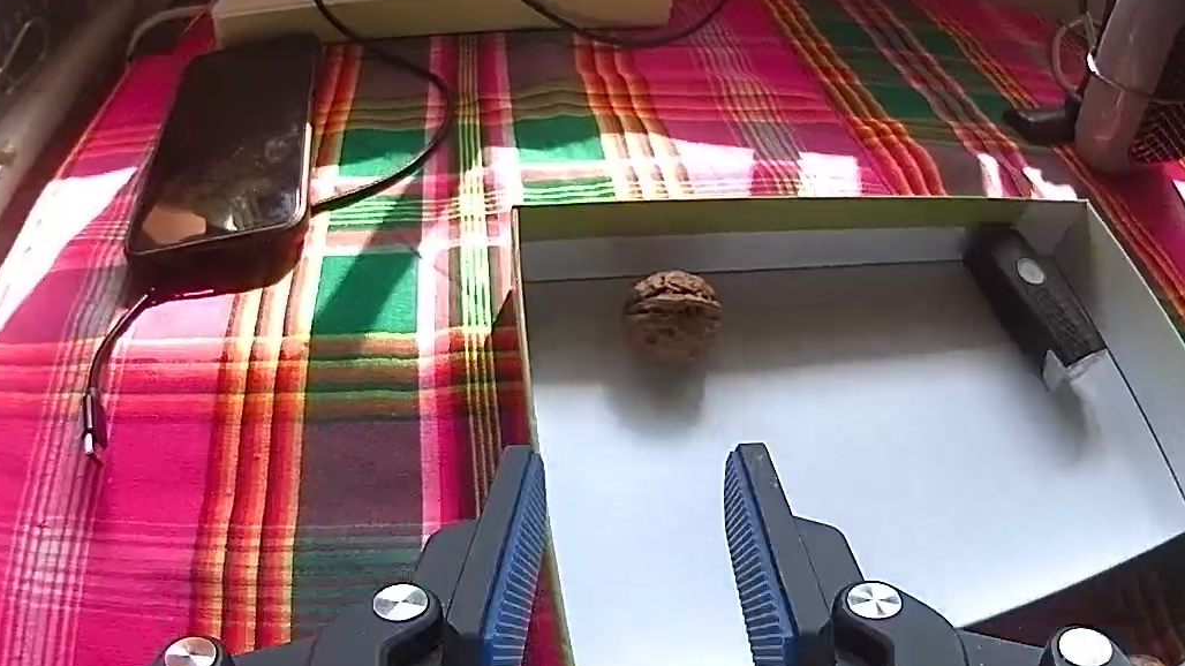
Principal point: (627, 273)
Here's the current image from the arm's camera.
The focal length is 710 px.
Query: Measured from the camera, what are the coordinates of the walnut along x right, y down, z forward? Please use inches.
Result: (0.5, 0.4, 8.4)
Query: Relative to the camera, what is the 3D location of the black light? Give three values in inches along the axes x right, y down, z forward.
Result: (5.9, 0.3, 9.3)
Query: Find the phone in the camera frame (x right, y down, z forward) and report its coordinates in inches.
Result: (-6.4, -1.9, 9.9)
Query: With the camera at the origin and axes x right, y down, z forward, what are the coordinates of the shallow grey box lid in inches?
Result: (2.8, 2.4, 8.0)
